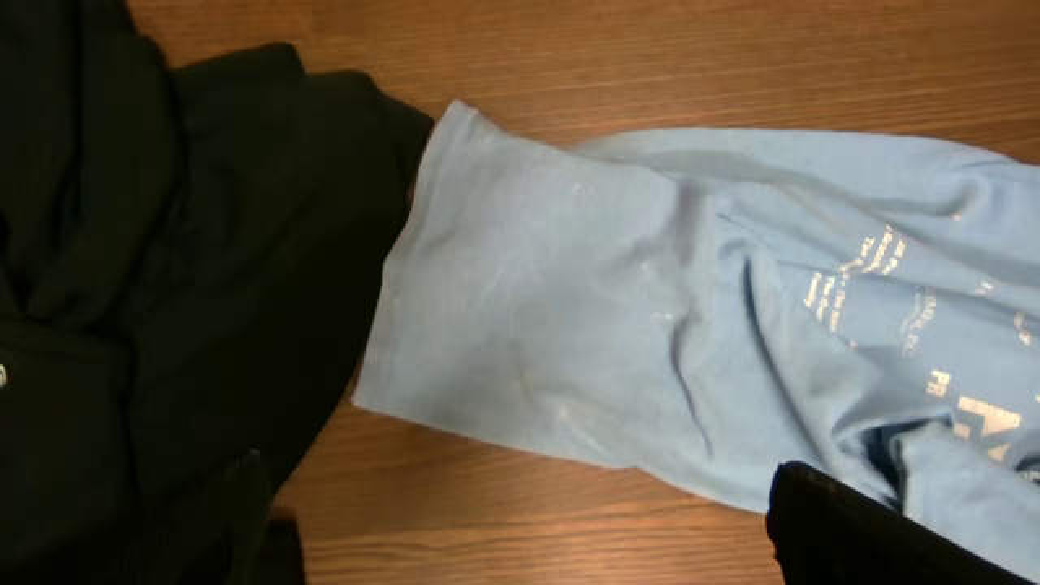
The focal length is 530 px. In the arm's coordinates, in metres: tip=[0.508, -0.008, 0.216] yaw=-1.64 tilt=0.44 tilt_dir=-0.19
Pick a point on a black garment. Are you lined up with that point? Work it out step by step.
Black garment: pixel (207, 179)
Going straight down, the gripper lands at: (498, 342)
Error right in the picture ≈ -0.162 m
Error up in the picture ≈ 0.091 m
Picture right, in the arm's axes = (cos(yaw), sin(yaw)) = (cos(-1.64), sin(-1.64)) = (-0.069, -0.998)
Picture up, in the arm's axes = (-sin(yaw), cos(yaw)) = (0.998, -0.069)
Move = error right * picture right + error up * picture up = -0.162 * (-0.069, -0.998) + 0.091 * (0.998, -0.069) = (0.102, 0.155) m
New position = tip + move = (0.508, -0.008) + (0.102, 0.155) = (0.610, 0.147) m
Distance to move = sqrt(0.102^2 + 0.155^2) = 0.186 m
Lined up (within 0.02 m)? 0.186 >= 0.02, so no
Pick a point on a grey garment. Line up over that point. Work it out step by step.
Grey garment: pixel (694, 306)
Going straight down, the gripper lands at: (498, 342)
Error right in the picture ≈ 0.119 m
Error up in the picture ≈ 0.022 m
Picture right, in the arm's axes = (cos(yaw), sin(yaw)) = (cos(-1.64), sin(-1.64)) = (-0.069, -0.998)
Picture up, in the arm's axes = (-sin(yaw), cos(yaw)) = (0.998, -0.069)
Move = error right * picture right + error up * picture up = 0.119 * (-0.069, -0.998) + 0.022 * (0.998, -0.069) = (0.014, -0.120) m
New position = tip + move = (0.508, -0.008) + (0.014, -0.120) = (0.522, -0.128) m
Distance to move = sqrt(0.014^2 + (-0.120)^2) = 0.121 m
Already lined up (within 0.02 m)? 0.121 >= 0.02, so no
